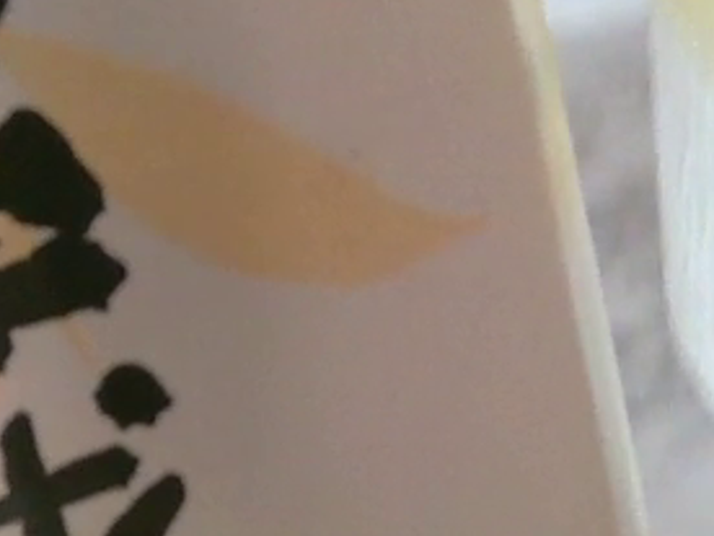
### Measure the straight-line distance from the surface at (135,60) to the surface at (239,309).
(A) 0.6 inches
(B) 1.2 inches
(A) 0.6 inches

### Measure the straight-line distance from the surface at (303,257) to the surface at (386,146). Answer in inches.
0.4 inches

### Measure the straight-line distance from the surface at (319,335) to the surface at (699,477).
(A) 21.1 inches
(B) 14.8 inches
(B) 14.8 inches

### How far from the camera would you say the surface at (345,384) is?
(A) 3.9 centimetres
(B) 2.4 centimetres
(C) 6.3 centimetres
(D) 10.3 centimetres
(C) 6.3 centimetres

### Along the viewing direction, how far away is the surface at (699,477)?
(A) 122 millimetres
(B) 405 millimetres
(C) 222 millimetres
(B) 405 millimetres

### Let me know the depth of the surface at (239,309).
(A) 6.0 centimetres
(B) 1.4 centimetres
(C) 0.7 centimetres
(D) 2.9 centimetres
(A) 6.0 centimetres

